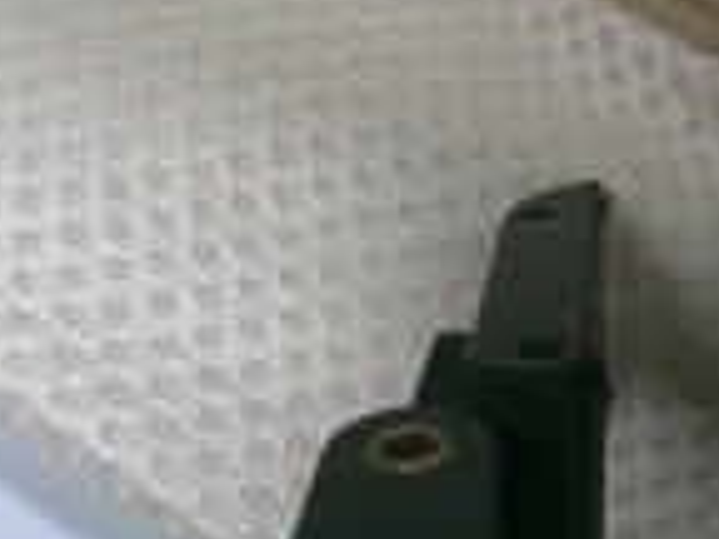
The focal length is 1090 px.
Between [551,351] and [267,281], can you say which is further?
[267,281]

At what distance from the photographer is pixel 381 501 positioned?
6.7cm

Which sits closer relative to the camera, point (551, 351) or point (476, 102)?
point (551, 351)

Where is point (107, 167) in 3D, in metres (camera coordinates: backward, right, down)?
(-0.121, -0.025, -0.011)

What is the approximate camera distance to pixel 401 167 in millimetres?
118

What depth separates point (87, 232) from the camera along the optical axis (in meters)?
0.12

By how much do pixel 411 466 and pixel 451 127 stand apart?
0.184ft

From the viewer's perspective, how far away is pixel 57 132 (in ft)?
0.41

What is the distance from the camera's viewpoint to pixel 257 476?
0.355 feet

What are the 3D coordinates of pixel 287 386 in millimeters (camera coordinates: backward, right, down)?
(-110, -6, 11)

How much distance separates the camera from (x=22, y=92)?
12.6 cm

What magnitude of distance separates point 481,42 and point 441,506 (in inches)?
2.67

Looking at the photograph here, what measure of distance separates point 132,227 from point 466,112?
0.119ft

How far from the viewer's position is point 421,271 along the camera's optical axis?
0.373 feet

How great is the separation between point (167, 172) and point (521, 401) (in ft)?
0.19

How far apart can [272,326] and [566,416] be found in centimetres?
4.5

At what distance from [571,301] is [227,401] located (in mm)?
41

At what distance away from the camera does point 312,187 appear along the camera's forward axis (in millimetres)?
118

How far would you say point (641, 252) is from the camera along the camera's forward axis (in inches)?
4.27

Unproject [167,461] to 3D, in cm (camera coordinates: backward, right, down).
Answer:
(-10.9, -1.7, 1.8)
